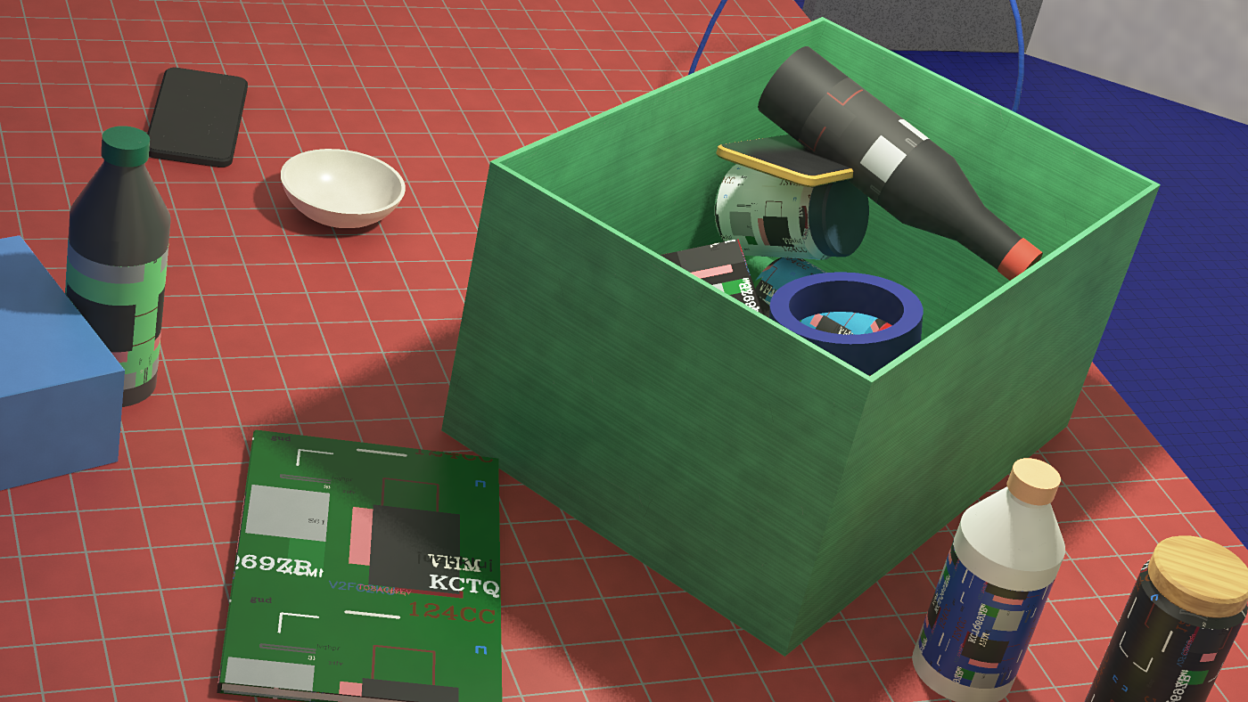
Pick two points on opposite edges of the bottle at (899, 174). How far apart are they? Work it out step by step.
Actual span ≈ 5.9 cm
Edges: (878, 203), (928, 138)
Span in pixels = √((928 − 878)² + (203 − 138)²) = 82 px
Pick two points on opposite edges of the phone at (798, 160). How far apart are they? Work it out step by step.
Actual span ≈ 8.2 cm
Edges: (740, 141), (849, 178)
Span in pixels = √((849 − 740)² + (178 − 141)²) = 115 px
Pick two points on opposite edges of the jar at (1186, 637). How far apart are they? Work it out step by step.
Actual span ≈ 6.7 cm
Edges: (1123, 610), (1227, 655)
Span in pixels = √((1227 − 1123)² + (655 − 610)²) = 113 px
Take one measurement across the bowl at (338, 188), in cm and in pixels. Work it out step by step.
Actual span ≈ 9.6 cm
Edges: (283, 188), (405, 188)
Span in pixels = 405 − 283 = 122 px
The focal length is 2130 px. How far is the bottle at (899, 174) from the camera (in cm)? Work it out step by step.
Depth = focal length × actual span ÷ span in pixels = 2130 × 5.9 ÷ 82 = 153.3 cm
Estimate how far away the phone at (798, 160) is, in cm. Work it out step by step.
Depth = focal length × actual span ÷ span in pixels = 2130 × 8.2 ÷ 115 = 151.9 cm
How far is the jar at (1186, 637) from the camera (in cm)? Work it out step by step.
Depth = focal length × actual span ÷ span in pixels = 2130 × 6.7 ÷ 113 = 126.3 cm
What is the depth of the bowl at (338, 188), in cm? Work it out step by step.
Depth = focal length × actual span ÷ span in pixels = 2130 × 9.6 ÷ 122 = 167.6 cm
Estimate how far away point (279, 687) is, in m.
1.25
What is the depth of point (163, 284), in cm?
142.8
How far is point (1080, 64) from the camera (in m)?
4.43
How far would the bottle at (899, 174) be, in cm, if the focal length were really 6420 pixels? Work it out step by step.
Depth = focal length × actual span ÷ span in pixels = 6420 × 5.9 ÷ 82 = 461.9 cm
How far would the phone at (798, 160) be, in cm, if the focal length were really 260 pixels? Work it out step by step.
Depth = focal length × actual span ÷ span in pixels = 260 × 8.2 ÷ 115 = 18.5 cm
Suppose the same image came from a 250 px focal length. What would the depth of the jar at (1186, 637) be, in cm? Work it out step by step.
Depth = focal length × actual span ÷ span in pixels = 250 × 6.7 ÷ 113 = 14.8 cm
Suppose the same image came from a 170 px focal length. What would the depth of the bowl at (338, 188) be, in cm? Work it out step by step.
Depth = focal length × actual span ÷ span in pixels = 170 × 9.6 ÷ 122 = 13.4 cm
